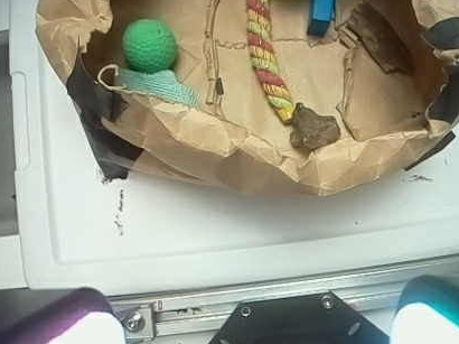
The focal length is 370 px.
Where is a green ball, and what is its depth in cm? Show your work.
Pixel: (148, 39)
Edge pixels: (142, 19), (156, 72)
Size in the image = √((156 − 142)² + (72 − 19)²) = 55 px
True size ≈ 4.1 cm
Depth = focal length × true size / size in the image = 370 × 4.1 / 55 = 27.6 cm
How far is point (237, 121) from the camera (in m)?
0.299
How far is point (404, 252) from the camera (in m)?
0.289
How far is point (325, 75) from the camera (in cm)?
30.2
